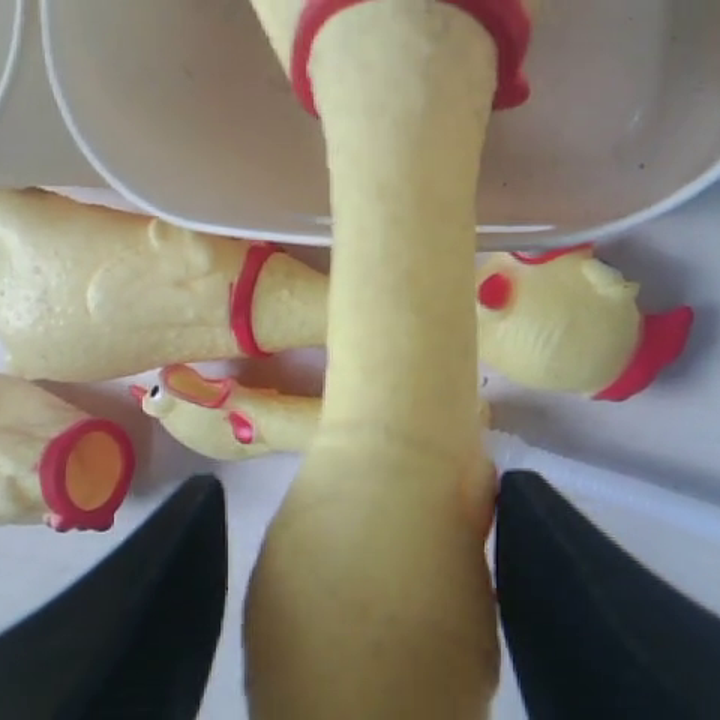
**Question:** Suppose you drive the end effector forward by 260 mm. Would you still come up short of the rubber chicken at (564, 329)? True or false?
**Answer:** False.

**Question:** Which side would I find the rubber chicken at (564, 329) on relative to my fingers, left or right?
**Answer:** Right.

